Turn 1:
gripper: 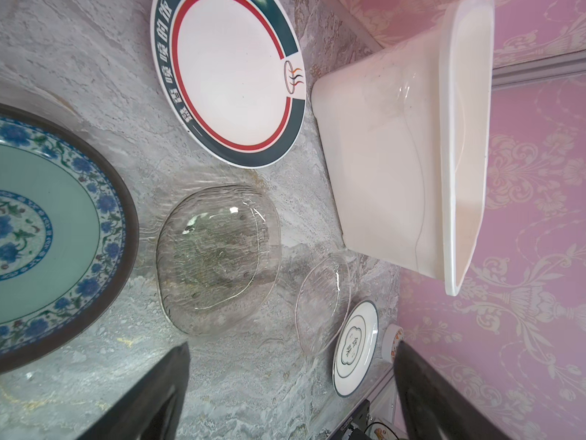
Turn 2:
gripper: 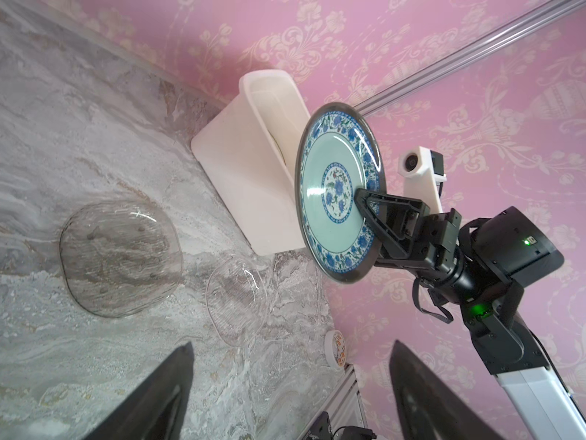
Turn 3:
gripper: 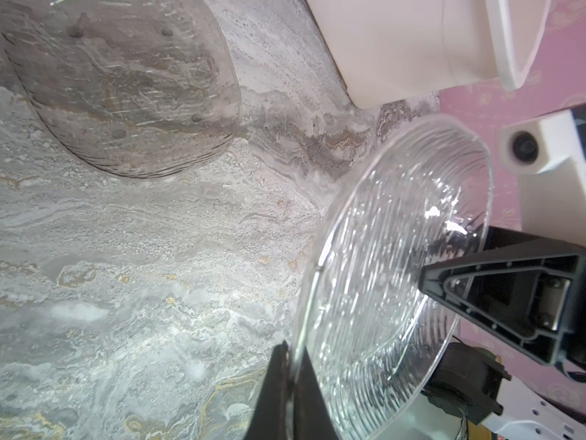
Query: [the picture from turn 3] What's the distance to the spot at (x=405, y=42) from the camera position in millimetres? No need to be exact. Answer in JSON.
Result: {"result_mm": 252}
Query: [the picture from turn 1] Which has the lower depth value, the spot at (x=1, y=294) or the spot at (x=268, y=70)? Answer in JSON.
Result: {"result": "spot at (x=1, y=294)"}
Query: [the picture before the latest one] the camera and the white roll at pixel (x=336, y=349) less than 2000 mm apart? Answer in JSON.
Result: {"result": true}
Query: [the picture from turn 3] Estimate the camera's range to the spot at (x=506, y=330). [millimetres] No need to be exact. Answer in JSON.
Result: {"result_mm": 149}
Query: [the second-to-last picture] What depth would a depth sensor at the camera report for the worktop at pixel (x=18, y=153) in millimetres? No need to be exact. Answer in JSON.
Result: {"result_mm": 278}
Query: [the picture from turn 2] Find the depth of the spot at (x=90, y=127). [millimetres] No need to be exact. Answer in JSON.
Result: {"result_mm": 347}
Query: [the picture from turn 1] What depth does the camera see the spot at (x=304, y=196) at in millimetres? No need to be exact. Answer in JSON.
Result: {"result_mm": 366}
